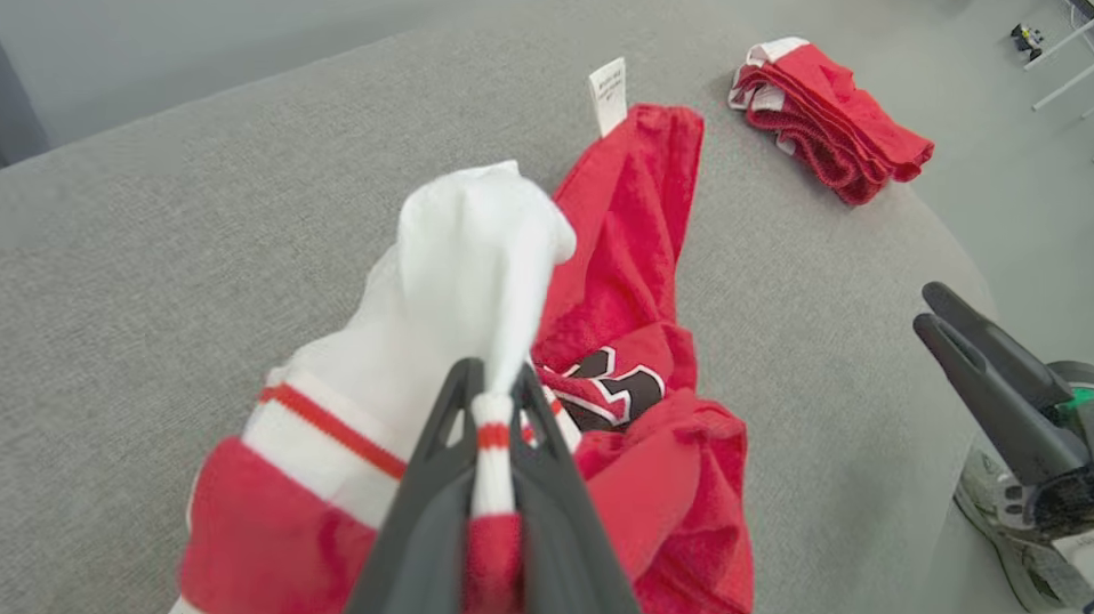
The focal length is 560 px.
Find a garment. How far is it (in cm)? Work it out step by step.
Pixel: (801, 99)
Edges: (749, 54), (901, 181)
Size in pixels = sqrt((901 - 749)**2 + (181 - 54)**2) = 198 px
Actual size ~ 14.8 cm
Distance = focal length * actual size / size in pixels = 560 * 14.8 / 198 = 41.9 cm
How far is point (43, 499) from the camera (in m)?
0.195
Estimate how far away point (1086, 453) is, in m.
0.225
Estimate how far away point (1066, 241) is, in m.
1.591
